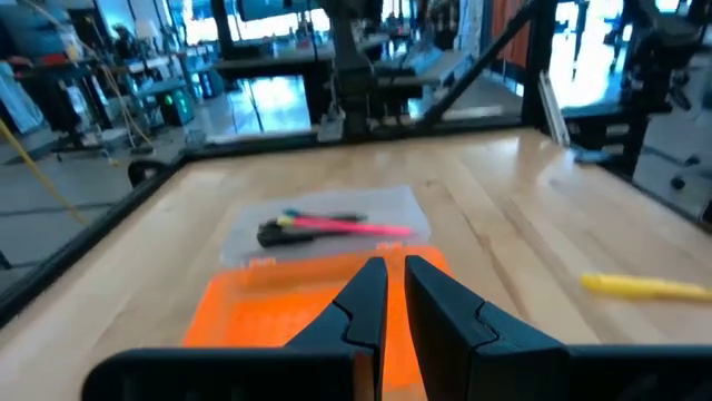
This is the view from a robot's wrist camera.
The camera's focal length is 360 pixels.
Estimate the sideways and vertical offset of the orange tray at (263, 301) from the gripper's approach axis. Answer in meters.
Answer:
Left by 0.102 m and down by 0.148 m
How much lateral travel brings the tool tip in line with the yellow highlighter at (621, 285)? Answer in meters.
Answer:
Right by 0.213 m
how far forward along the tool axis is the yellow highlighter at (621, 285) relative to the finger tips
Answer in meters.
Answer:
0.167 m
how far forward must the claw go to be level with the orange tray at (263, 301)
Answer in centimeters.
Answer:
19.3 cm
